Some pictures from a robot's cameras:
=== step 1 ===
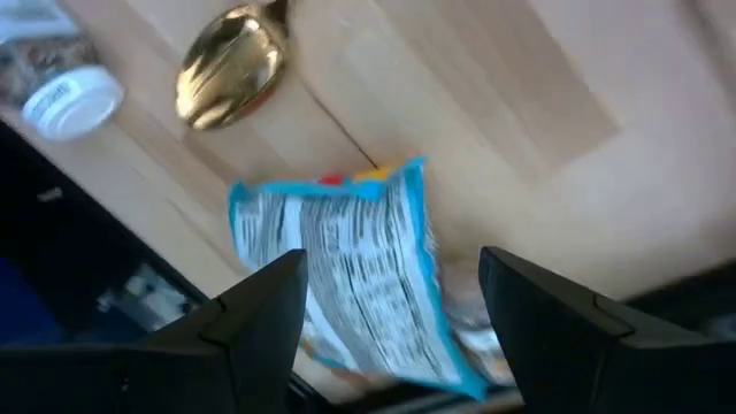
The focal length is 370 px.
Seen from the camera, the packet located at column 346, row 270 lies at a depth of 16 cm.
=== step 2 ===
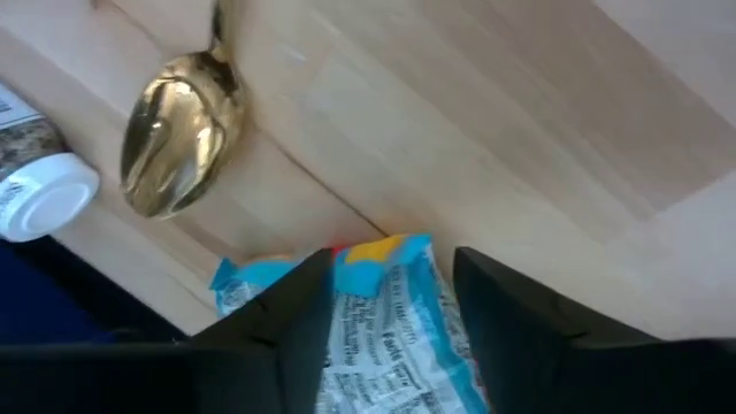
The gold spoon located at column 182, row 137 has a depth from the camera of 12 cm.
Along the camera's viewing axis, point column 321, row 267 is 9 cm out.
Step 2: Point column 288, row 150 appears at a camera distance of 14 cm.
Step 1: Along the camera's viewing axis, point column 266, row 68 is 16 cm out.
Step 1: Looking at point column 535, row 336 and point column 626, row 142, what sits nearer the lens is point column 535, row 336.
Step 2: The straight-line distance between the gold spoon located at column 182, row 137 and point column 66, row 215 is 10 cm.
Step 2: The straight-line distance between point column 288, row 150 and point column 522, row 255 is 9 cm.
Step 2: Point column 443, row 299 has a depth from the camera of 11 cm.
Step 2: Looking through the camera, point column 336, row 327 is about 11 cm away.
